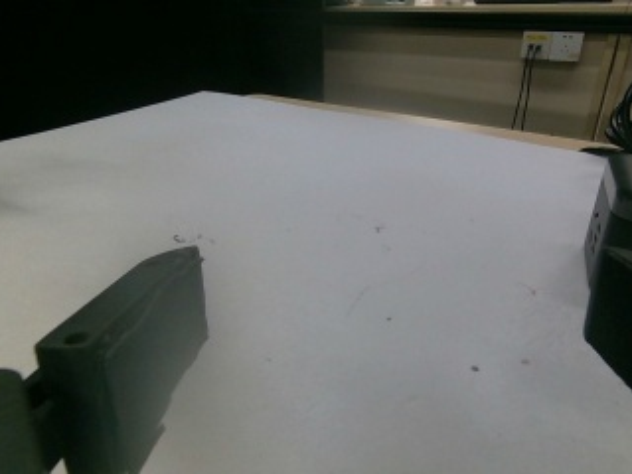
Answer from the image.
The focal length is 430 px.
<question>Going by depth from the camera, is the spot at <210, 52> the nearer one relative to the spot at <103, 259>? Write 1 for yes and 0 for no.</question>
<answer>0</answer>
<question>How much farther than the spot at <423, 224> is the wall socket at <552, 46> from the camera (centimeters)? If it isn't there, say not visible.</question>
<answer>Something like 96.7 cm.</answer>
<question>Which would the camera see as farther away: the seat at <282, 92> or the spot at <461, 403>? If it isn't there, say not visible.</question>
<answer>not visible</answer>
